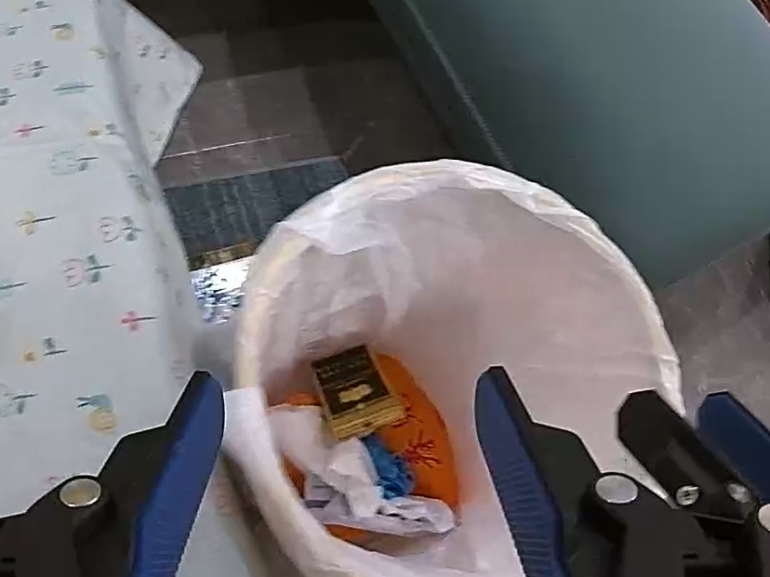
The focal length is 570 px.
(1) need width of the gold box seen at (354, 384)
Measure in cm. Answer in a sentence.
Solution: The breadth of the gold box seen at (354, 384) is about 5.3 cm.
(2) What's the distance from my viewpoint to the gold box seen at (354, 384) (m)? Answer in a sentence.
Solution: From where the picture was taken, the gold box seen at (354, 384) is about 0.437 m away.
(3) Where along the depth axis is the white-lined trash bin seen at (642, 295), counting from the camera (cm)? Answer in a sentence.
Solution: The camera sees the white-lined trash bin seen at (642, 295) at a depth of 31.0 cm.
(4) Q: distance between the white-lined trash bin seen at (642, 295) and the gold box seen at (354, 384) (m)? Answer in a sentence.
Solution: The straight-line distance between the white-lined trash bin seen at (642, 295) and the gold box seen at (354, 384) is 0.228 m.
